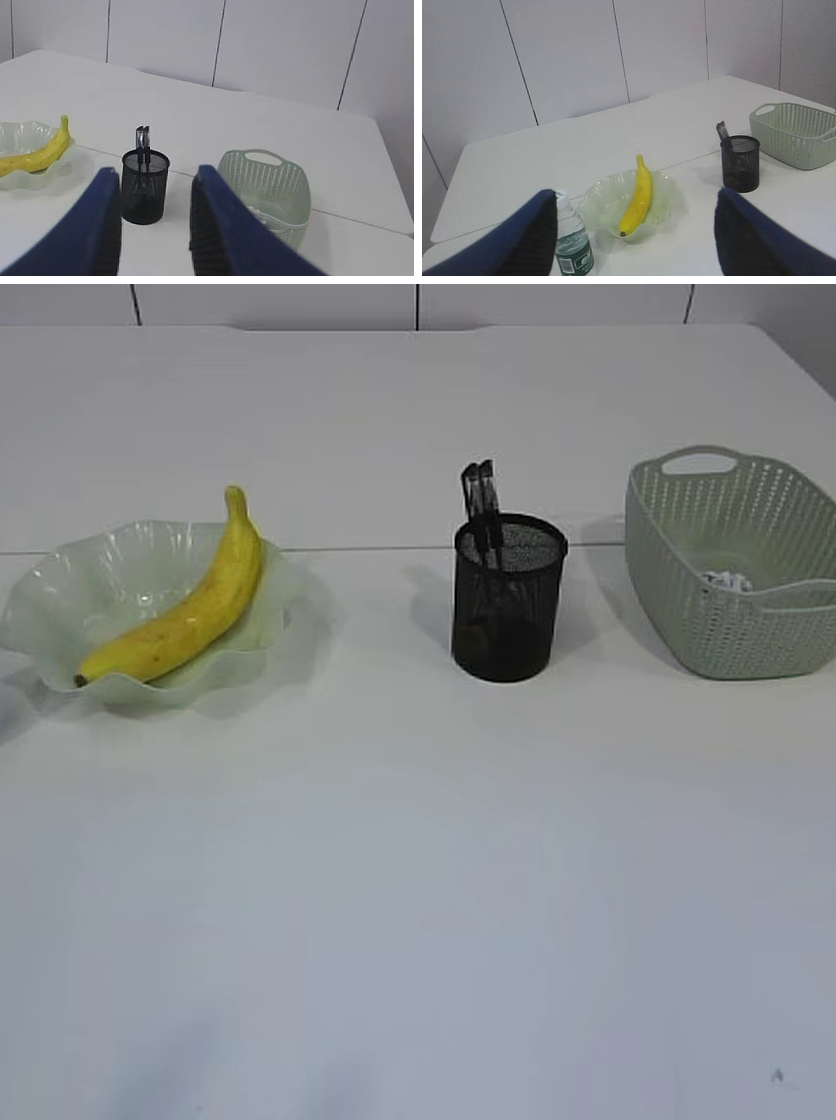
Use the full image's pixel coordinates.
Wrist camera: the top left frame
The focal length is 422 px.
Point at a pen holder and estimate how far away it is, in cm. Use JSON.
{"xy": [144, 188], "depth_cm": 70.4}
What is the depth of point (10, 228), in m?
0.692
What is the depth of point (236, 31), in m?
1.342
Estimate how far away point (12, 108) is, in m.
1.129
